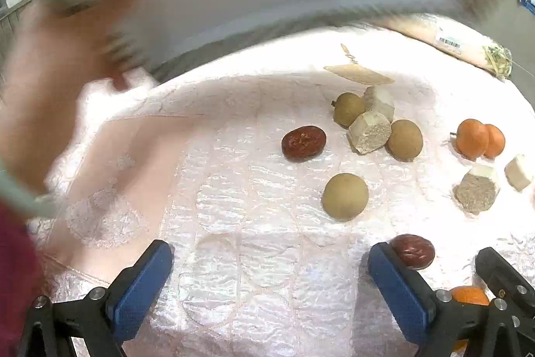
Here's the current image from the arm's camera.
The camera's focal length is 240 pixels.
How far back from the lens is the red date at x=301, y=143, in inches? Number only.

5

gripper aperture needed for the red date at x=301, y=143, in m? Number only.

0.02

